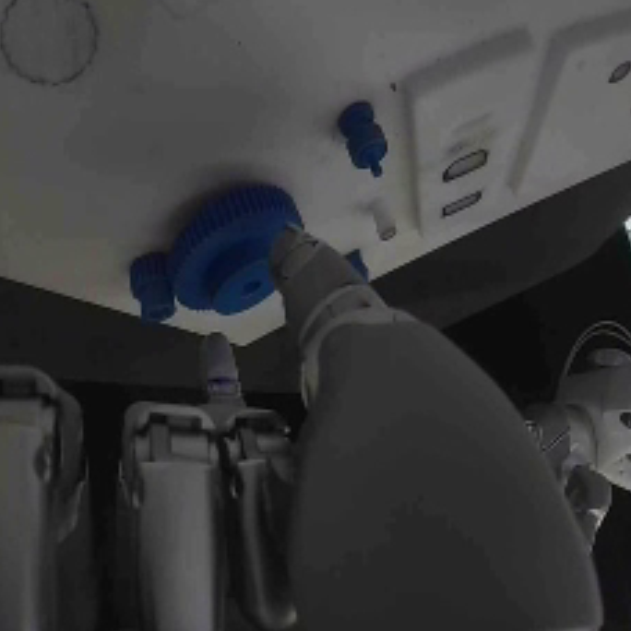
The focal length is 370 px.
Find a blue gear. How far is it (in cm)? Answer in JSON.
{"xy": [222, 258], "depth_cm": 14.8}
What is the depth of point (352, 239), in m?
0.21
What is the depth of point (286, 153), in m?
0.13
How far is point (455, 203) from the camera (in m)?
0.19
